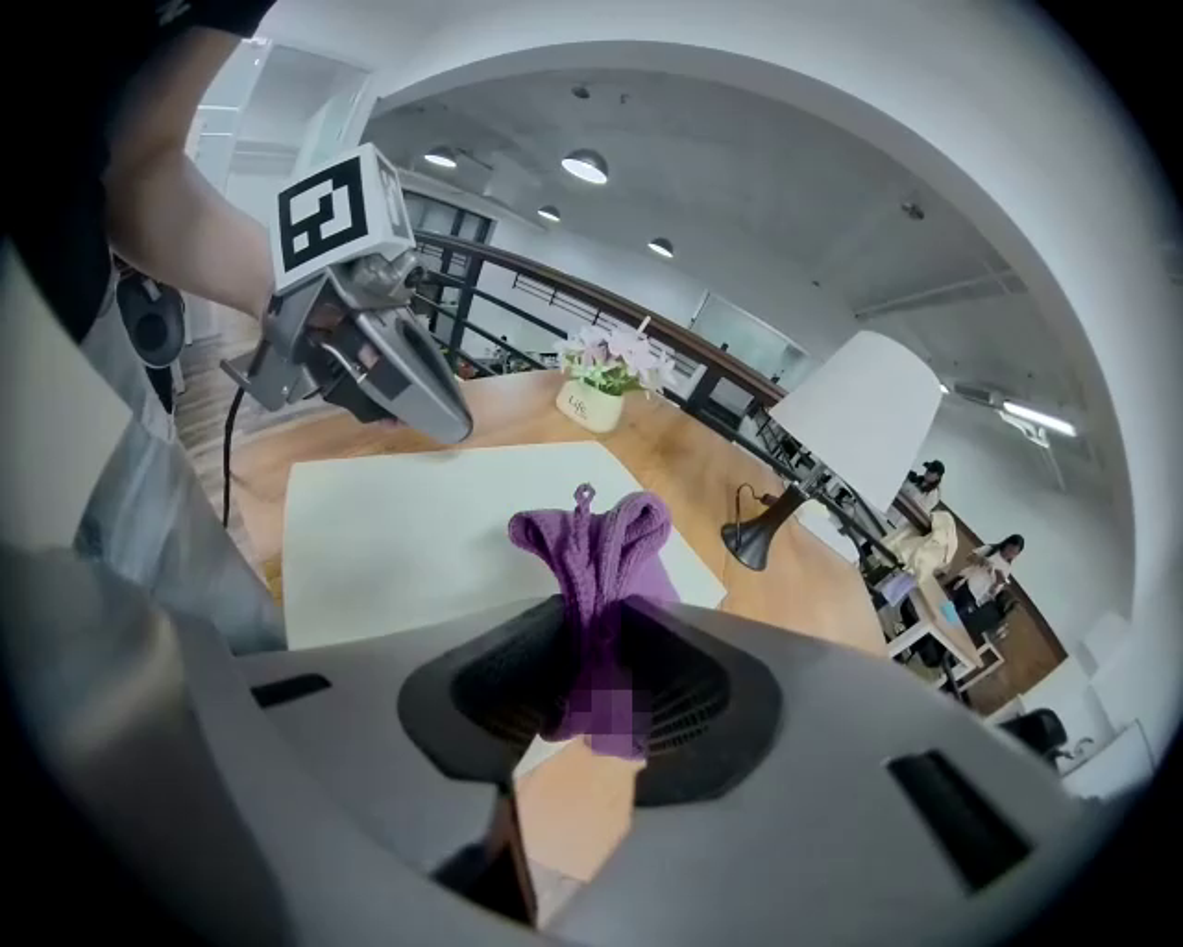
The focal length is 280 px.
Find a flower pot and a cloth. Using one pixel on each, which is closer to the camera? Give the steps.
Flower pot: pixel (594, 409), depth ≈ 50.3 cm
Cloth: pixel (601, 557), depth ≈ 10.7 cm
Depths: 10.7 < 50.3
Closer to the camera: cloth
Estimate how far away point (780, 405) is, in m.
0.348
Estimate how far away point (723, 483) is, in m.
0.606
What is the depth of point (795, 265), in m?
3.466
